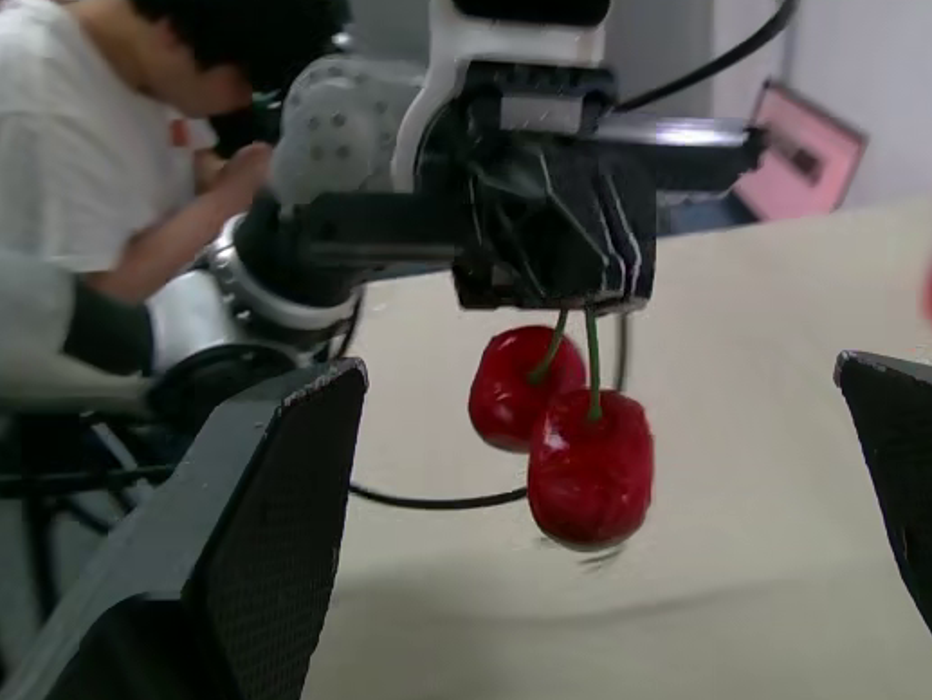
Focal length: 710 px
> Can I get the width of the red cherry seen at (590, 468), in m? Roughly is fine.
0.02 m
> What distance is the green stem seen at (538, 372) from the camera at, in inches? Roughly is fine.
5 in
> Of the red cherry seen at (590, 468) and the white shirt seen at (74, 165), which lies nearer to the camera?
The red cherry
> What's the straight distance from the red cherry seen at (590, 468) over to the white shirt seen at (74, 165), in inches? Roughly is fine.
36 in
